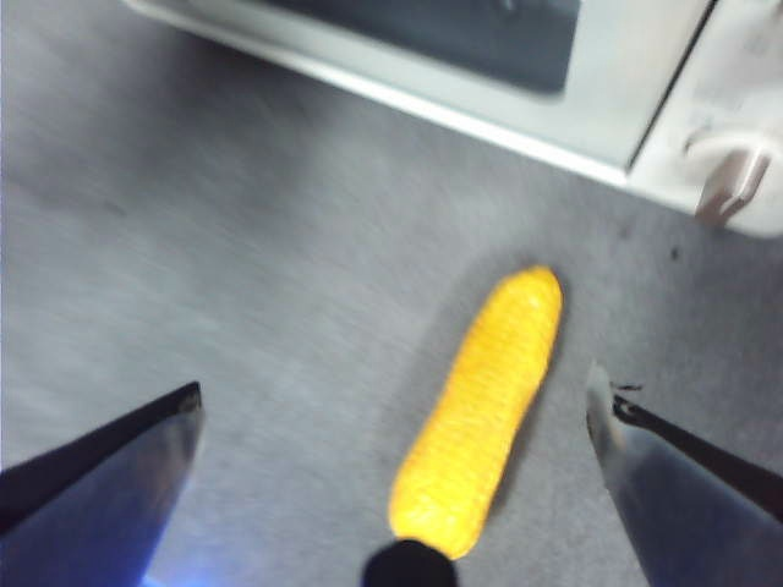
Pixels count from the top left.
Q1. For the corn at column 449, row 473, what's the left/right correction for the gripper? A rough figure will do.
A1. right by 2 centimeters

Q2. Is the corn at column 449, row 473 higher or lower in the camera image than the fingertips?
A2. lower

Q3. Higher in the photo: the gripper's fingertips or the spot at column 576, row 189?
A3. the spot at column 576, row 189

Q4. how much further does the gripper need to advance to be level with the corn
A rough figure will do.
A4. approx. 7 centimeters

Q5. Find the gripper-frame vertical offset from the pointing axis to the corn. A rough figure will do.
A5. down by 8 centimeters

